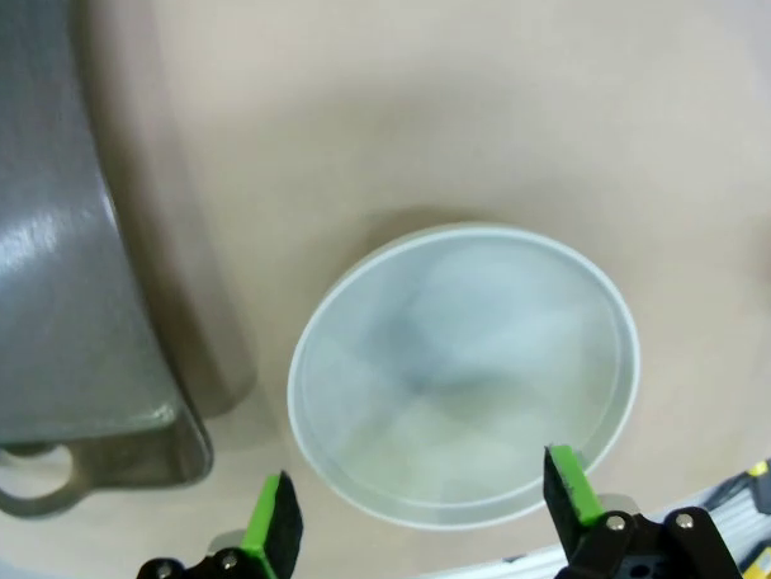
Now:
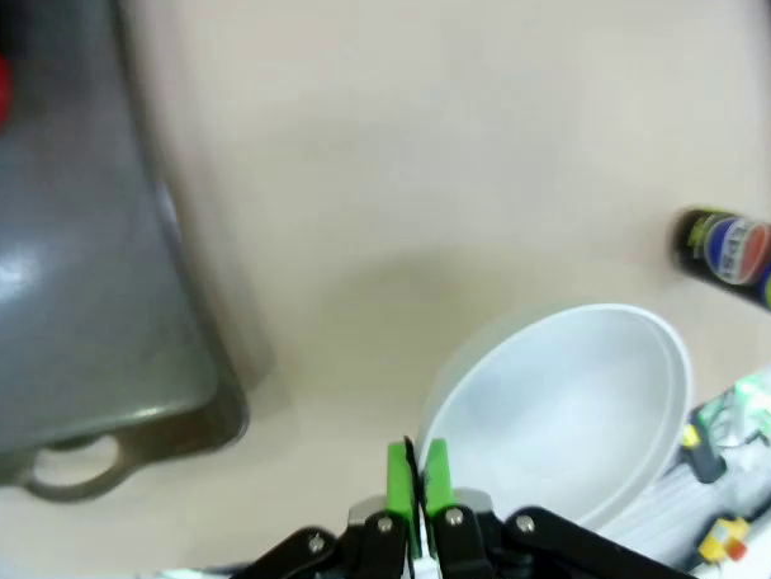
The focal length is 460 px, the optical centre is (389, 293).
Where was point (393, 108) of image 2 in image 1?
[466, 30]
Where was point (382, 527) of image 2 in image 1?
on the gripper
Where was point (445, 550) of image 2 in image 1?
on the gripper
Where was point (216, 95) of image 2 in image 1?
[192, 5]
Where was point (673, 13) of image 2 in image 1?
out of view
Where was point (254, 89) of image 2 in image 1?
out of view
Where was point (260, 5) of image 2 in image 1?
out of view
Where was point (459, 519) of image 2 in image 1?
on the gripper
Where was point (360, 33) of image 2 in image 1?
out of view
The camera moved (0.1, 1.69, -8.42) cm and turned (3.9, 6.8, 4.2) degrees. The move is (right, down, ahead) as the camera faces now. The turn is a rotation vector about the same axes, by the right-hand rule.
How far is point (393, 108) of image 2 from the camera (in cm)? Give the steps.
Match in image 1: (466, 30)
Lens distortion: too large to triangulate
Estimated depth ≈ 22.6 cm
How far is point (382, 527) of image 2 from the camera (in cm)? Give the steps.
Match in image 1: it moves with the camera, so can't triangulate
Estimated depth ≈ 9.4 cm
